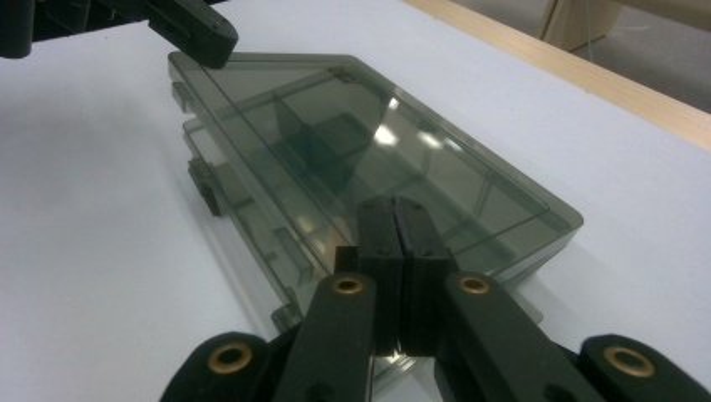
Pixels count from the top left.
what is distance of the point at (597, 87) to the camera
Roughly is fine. 37 cm
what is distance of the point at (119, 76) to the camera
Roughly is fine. 35 cm
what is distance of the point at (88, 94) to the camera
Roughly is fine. 33 cm
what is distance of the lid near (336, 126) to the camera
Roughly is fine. 28 cm
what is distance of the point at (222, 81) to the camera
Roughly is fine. 25 cm
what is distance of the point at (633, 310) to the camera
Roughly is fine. 19 cm
